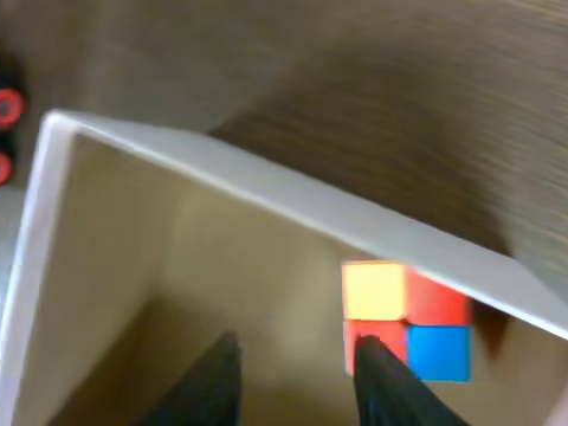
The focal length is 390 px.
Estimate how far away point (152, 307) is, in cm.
25.0
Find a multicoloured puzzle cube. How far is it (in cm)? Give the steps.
Location: (402, 308)
Edges: (344, 321), (469, 321)
Size in the image = 469 - 344 = 125 px
Real size ≈ 5.0 cm
Depth = focal length × real size / size in the image = 390 × 5.0 / 125 = 15.6 cm
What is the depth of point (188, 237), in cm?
23.8
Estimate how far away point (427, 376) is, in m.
0.160
